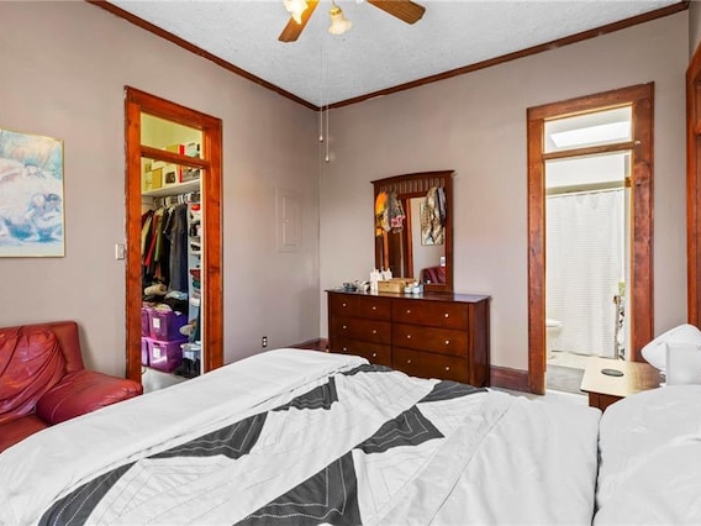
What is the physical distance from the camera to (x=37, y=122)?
2.43 meters

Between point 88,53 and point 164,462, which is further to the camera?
point 88,53

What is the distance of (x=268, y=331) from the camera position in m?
4.03

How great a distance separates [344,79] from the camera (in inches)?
155

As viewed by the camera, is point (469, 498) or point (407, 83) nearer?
point (469, 498)

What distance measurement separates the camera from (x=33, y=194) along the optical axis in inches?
93.7

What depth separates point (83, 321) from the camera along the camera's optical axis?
8.65ft

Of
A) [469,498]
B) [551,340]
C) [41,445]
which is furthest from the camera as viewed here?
[551,340]

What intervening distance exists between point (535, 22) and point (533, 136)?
84 cm

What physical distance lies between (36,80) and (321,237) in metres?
2.87

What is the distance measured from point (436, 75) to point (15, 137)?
3.33 m

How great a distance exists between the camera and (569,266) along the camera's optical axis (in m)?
4.95

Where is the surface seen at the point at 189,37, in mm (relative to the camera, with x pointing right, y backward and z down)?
(-1271, -3156, -1778)

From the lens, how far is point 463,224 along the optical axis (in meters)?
3.76

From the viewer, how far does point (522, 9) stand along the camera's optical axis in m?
2.83

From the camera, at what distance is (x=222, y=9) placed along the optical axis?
9.14 feet

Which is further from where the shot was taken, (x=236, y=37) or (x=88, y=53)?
(x=236, y=37)

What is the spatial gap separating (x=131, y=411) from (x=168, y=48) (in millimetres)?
2919

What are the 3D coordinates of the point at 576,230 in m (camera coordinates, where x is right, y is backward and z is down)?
(2.79, -4.92, -0.40)

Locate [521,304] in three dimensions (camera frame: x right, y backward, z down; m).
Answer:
(1.48, -3.46, 0.36)

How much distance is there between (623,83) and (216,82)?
3.31 m

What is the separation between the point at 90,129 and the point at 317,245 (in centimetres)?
252

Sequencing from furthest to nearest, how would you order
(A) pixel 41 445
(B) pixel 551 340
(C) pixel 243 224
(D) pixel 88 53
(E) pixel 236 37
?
(B) pixel 551 340 > (C) pixel 243 224 > (E) pixel 236 37 > (D) pixel 88 53 > (A) pixel 41 445
